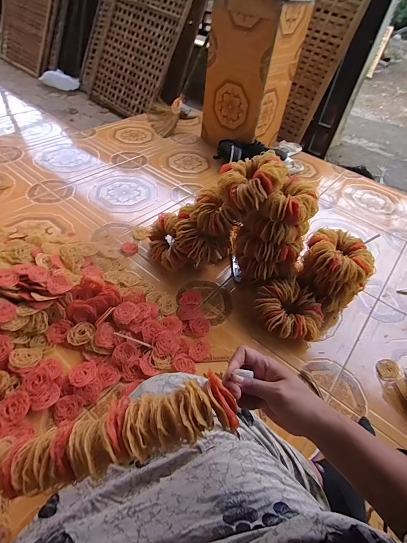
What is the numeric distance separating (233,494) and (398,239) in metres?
1.155

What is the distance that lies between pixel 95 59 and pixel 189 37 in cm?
75.0

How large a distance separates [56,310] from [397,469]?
73.9cm

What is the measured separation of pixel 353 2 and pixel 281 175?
1.309 m

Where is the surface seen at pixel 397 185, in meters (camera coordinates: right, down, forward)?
(1.254, -0.559, 1.857)

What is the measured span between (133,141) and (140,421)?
1535 millimetres

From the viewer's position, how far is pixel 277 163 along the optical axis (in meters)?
0.714

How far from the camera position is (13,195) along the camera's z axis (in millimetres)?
1130

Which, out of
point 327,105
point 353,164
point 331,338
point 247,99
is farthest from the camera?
point 353,164

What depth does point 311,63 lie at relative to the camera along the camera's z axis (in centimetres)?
154.1

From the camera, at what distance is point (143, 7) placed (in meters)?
1.871

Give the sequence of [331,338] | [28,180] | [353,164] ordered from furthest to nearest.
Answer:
[353,164] > [28,180] > [331,338]

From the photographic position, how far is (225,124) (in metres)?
1.509

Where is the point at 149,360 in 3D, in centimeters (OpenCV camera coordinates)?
(-12.9, 21.3, 69.0)

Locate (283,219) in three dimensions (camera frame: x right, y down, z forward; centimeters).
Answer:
(19.8, -13.0, 71.4)

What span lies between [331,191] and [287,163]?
258mm

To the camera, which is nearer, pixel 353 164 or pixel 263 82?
pixel 263 82

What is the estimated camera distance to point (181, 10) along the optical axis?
5.608ft

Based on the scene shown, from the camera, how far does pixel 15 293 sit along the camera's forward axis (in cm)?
70.2

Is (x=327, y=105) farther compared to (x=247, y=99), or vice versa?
(x=327, y=105)

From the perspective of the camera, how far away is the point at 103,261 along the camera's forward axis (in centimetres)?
90.6

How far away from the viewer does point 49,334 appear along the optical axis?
0.716 m

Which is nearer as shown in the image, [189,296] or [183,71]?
[189,296]
